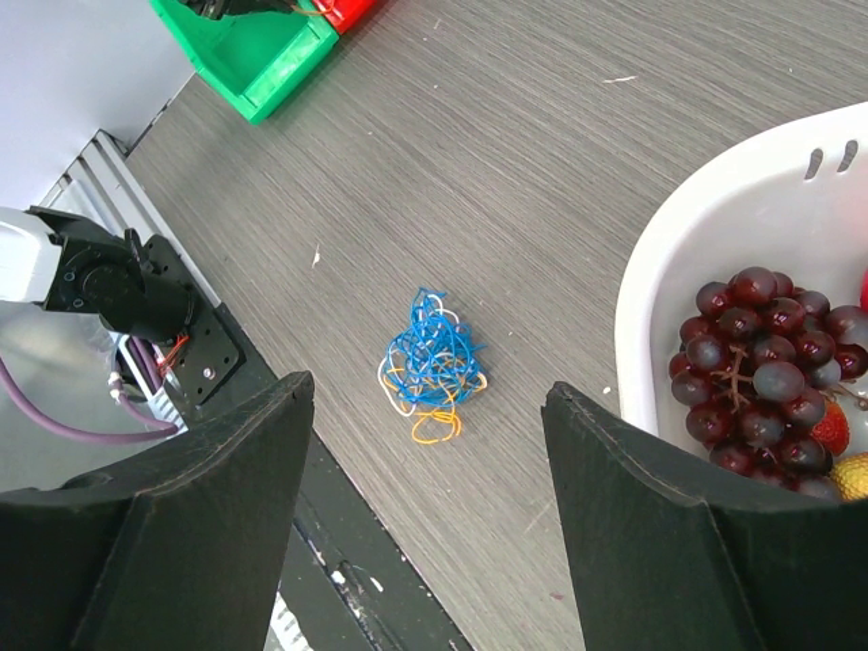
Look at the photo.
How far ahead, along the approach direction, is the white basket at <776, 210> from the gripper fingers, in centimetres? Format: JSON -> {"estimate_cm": 11.6}
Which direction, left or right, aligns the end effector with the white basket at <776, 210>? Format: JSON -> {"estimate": "right"}
